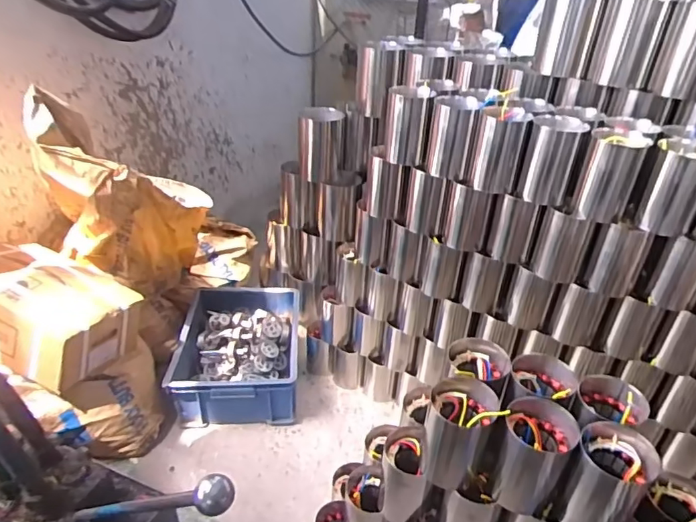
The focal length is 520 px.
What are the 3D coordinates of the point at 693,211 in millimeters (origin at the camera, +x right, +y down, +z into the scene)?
(545, -77, 808)

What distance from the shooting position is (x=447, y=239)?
1.028 metres

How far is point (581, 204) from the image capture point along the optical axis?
2.865 feet

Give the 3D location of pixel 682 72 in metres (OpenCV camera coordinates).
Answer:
(0.637, -0.357, 0.990)

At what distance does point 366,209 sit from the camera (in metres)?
1.145

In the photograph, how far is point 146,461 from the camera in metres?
1.118

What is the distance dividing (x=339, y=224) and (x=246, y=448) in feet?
2.005

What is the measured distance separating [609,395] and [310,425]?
734 mm

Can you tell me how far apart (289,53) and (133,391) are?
148.7 centimetres

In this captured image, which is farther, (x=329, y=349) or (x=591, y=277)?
(x=329, y=349)

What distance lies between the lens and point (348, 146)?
1.377 m

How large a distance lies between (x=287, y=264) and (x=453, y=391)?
0.916 meters

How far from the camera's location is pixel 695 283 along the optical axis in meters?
0.854

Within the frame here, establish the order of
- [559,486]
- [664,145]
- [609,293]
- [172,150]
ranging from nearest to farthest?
[559,486]
[664,145]
[609,293]
[172,150]

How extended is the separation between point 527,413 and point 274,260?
99.7cm

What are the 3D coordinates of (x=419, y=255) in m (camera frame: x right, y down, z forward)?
(0.151, -0.011, 1.097)

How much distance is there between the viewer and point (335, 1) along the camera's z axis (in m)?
2.280

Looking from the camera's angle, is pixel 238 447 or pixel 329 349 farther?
pixel 329 349

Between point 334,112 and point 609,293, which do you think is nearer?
point 609,293

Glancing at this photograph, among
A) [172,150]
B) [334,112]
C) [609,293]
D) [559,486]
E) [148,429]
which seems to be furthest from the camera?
[172,150]

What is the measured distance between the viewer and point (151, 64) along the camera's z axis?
5.027 feet

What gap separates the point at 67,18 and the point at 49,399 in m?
0.861

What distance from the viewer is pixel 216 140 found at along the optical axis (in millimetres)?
1903
